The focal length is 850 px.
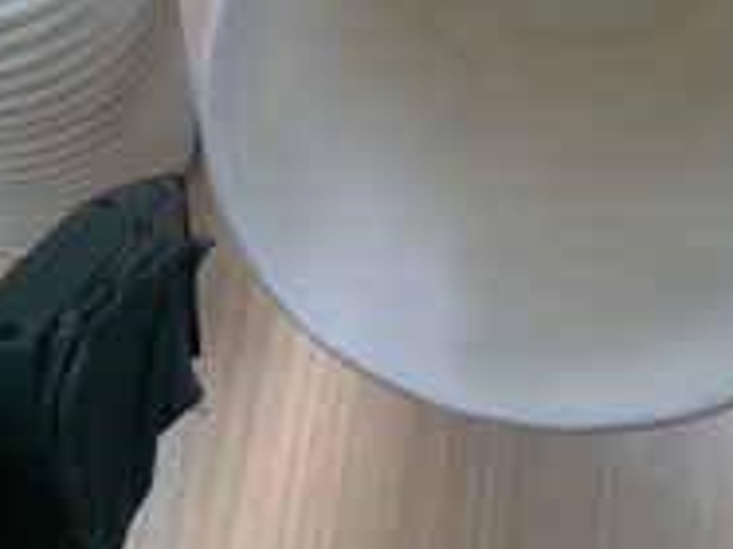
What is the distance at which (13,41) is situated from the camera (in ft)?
0.447

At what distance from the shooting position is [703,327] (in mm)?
93

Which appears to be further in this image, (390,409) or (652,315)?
(390,409)

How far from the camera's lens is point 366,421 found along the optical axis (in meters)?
0.210

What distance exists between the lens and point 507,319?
0.099 metres

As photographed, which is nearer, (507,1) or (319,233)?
(319,233)

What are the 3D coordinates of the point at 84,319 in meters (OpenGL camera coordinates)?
(-0.024, -0.004, -0.075)

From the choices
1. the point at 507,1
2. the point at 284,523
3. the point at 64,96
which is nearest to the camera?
the point at 507,1

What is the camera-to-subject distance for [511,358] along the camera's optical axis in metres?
0.096

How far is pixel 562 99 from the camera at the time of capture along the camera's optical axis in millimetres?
126

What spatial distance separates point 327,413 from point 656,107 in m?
0.119

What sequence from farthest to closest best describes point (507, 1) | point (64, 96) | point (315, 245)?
point (64, 96)
point (507, 1)
point (315, 245)

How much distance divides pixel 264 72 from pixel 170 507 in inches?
5.60

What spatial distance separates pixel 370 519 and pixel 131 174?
9.7cm

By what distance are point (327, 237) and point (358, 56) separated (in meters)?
0.022

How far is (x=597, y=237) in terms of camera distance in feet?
0.358

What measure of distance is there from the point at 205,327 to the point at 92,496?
0.447 feet

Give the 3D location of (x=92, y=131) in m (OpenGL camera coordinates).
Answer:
(-0.054, 0.029, -0.172)

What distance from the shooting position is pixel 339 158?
96mm

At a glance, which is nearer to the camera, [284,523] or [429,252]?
[429,252]

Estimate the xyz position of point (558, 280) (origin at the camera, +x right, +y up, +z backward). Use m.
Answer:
(0.024, -0.001, -0.104)

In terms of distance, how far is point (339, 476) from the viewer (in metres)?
0.205

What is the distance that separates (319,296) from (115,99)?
9.8 cm
